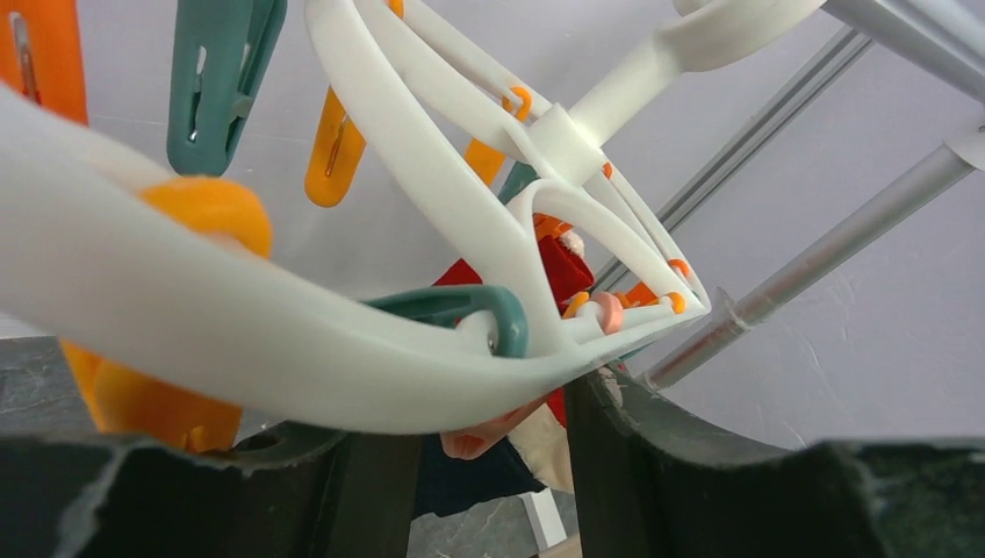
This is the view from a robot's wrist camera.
How far ahead of the fingertips, along the approach axis, is the orange clip seen at (x=42, y=74) (centimetres)?

around 2.3 cm

If we only count the gripper's forward direction, how far is the teal clip seen at (x=227, y=29) from the fingertips (centimetres)?

around 5.8 cm

How should I move, left or right, to get my gripper in line with the teal clip seen at (x=227, y=29)?

left

State the lateral offset of the orange clip seen at (x=42, y=74) with respect to the gripper tips. Measure in centimetres.

left by 9.7 cm

